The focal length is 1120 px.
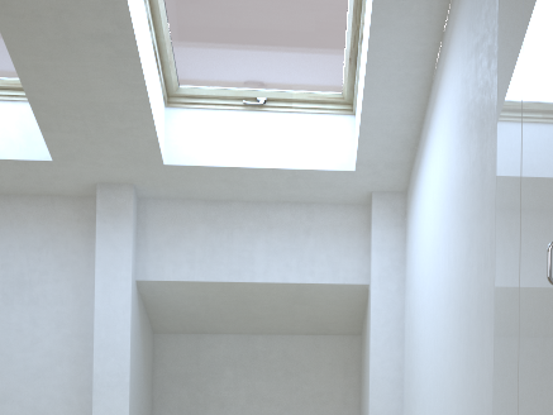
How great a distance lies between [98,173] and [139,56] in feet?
4.10

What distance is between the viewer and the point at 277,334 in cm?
761

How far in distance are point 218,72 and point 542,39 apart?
3421 mm

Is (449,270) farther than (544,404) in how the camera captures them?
Yes

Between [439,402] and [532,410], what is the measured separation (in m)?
1.99

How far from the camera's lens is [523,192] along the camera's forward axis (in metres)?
3.29

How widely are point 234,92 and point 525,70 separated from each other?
3.32 meters

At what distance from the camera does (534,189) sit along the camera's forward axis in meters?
3.12

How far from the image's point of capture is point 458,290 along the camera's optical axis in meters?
4.56

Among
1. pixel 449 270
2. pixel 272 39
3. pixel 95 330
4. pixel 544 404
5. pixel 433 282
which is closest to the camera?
pixel 544 404

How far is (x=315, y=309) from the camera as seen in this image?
23.6 ft

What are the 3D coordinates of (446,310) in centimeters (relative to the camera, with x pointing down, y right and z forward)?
(45, 74, 490)

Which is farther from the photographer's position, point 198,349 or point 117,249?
point 198,349

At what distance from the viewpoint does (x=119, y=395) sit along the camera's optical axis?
6.60 meters

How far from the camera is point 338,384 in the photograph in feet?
24.9

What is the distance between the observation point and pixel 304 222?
22.4ft

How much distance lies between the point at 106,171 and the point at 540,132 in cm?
389

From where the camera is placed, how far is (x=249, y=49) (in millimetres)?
6123

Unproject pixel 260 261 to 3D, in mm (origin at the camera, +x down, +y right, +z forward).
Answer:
(322, -94, 6816)

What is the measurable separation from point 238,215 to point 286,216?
281mm

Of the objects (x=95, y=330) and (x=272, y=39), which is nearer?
(x=272, y=39)

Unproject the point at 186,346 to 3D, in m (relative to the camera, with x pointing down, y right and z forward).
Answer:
(0.92, -0.59, 7.62)

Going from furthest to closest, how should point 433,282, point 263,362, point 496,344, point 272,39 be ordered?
1. point 263,362
2. point 272,39
3. point 433,282
4. point 496,344
